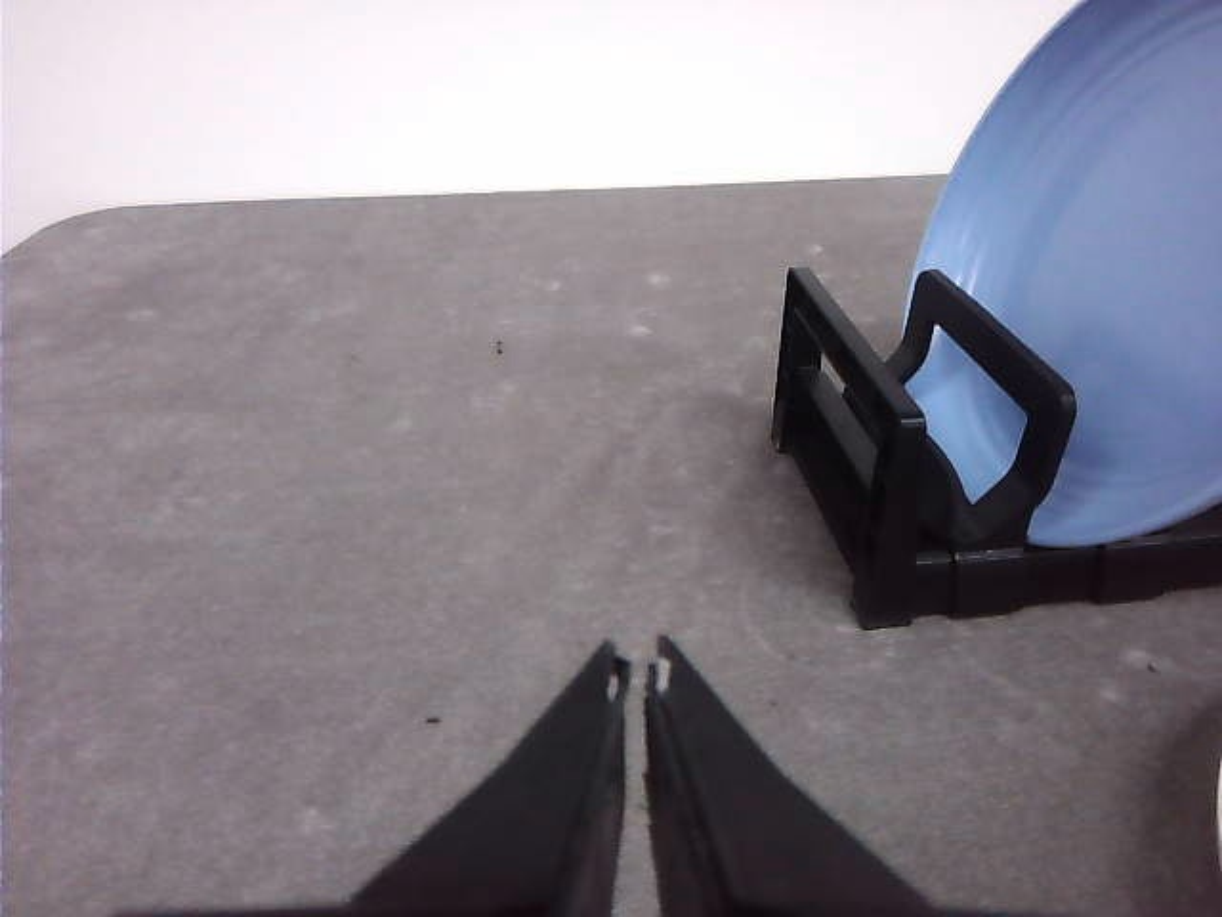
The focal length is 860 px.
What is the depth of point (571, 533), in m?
0.333
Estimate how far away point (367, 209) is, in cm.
68.1
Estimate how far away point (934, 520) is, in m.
0.296
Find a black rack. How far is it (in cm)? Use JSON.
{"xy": [927, 553], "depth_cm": 28.5}
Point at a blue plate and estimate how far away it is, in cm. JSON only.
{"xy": [1075, 220], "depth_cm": 33.4}
